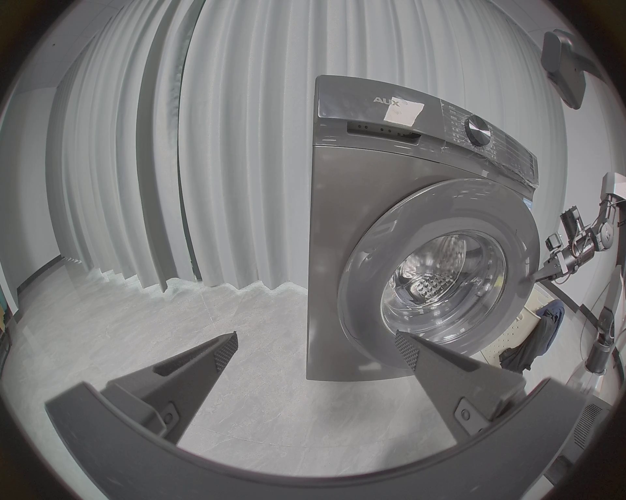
How far does the camera sit from the surface at (461,327)? Answer: 34.3 cm.
What's the depth to the surface at (335,201)? Answer: 27.2 cm.
How far does the camera sit from the surface at (241,290)? Answer: 101.3 cm.
Which is more close to camera, the surface at (372,317) or the surface at (273,290)? Answer: The surface at (372,317).
Tell me how far into the scene the surface at (458,180) sits, measured from the camera. Answer: 21.1 cm.
distance from camera to the surface at (215,259)? Answer: 94.5 cm.
How far is the surface at (215,259) from the surface at (372,317)? Answer: 94.2 cm.
